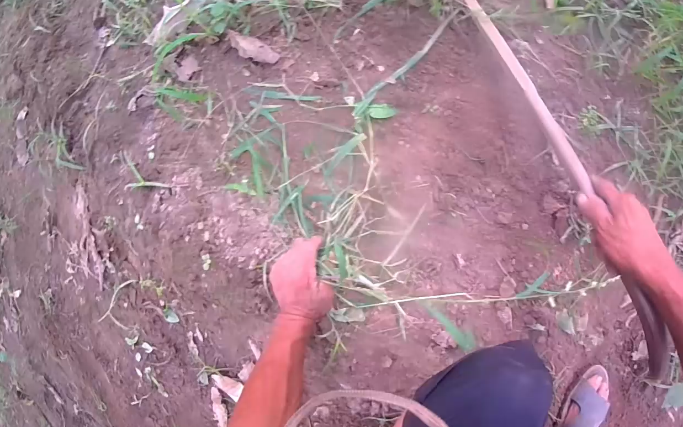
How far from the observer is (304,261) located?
460 millimetres

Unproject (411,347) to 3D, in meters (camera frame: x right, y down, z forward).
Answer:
(0.102, 0.202, 0.477)

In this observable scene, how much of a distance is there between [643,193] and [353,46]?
607mm

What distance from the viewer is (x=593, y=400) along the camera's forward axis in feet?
1.381

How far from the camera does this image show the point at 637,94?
0.453 metres

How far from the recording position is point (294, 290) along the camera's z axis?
1.530 ft

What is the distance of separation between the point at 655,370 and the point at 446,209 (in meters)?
0.372

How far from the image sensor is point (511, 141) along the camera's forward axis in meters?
0.485

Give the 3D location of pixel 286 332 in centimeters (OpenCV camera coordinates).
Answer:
(-8.0, 16.0, 44.6)

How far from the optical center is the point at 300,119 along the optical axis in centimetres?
54.4

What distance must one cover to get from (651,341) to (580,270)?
29.5cm

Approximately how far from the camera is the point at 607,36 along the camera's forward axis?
445 millimetres

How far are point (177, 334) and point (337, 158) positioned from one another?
510 mm

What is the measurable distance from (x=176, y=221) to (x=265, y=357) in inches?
10.56

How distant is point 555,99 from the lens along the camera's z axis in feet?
1.522

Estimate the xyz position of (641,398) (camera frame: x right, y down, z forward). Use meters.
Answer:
(0.693, 0.429, 0.473)

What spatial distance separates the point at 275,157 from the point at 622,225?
0.488 meters

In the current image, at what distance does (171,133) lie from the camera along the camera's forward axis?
1.805 feet
